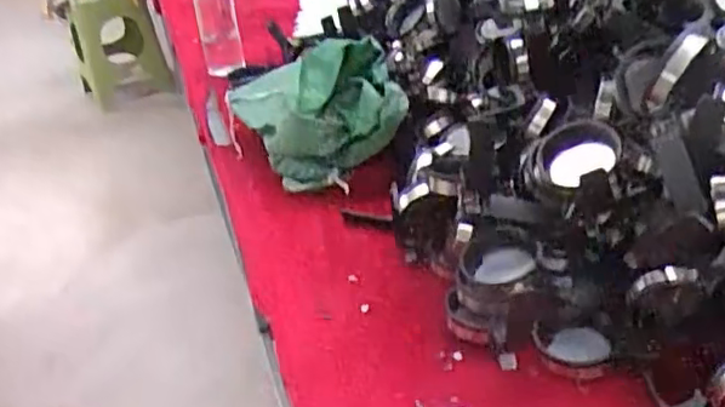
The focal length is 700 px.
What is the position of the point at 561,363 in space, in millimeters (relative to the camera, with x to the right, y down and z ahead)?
(158, 127, 555)

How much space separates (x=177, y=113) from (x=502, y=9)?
2.051 m

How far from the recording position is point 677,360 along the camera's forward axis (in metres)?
0.517

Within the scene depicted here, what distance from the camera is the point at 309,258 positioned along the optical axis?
776 millimetres

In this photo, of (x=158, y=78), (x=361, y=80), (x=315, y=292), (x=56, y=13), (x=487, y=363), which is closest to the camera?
(x=487, y=363)

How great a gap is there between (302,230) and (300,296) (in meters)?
0.093

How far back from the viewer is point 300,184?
0.816 meters

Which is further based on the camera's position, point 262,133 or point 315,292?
point 262,133

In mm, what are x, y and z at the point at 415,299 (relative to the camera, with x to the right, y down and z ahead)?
(50, 92, 672)

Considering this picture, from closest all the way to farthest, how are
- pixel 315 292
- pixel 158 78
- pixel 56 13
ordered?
pixel 315 292 → pixel 56 13 → pixel 158 78

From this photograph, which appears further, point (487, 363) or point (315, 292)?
point (315, 292)

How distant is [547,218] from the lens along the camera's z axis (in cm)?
60.1

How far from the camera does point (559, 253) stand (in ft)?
1.921

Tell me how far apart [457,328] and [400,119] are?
0.272 metres

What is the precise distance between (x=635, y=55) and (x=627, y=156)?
91mm

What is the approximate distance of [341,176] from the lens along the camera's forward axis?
0.799 m

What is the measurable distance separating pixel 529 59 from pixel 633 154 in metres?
0.216

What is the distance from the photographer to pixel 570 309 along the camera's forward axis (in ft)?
1.895

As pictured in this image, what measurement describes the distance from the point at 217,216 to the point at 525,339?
1.742 meters

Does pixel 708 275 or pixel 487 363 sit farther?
pixel 487 363

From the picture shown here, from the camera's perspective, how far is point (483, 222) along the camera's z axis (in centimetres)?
63.5

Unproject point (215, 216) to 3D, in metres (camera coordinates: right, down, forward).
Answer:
(-0.465, 0.040, 2.216)

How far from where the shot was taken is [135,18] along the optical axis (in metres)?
2.737
